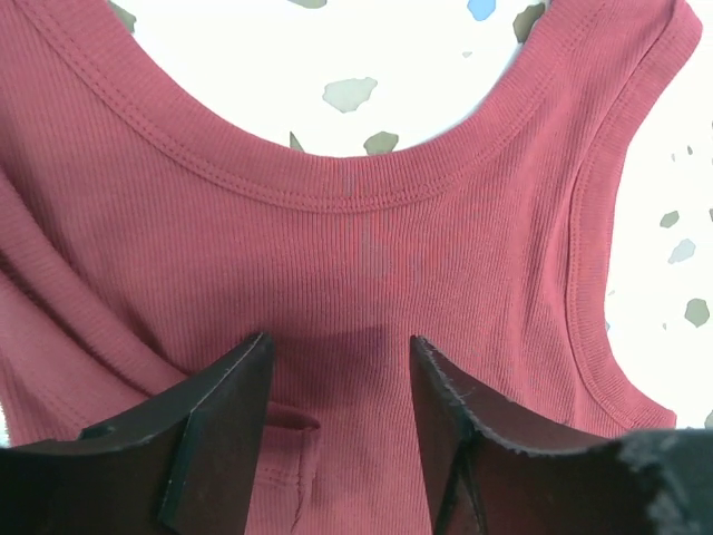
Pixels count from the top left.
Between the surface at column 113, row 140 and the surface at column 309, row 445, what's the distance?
12.3 cm
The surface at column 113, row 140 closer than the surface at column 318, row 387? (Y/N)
Y
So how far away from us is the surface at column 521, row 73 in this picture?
17.3 cm
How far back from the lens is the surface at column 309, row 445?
16.3 cm
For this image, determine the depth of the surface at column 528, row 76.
17.5 cm
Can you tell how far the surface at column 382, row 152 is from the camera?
15.9 cm
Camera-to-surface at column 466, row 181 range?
17.2 cm
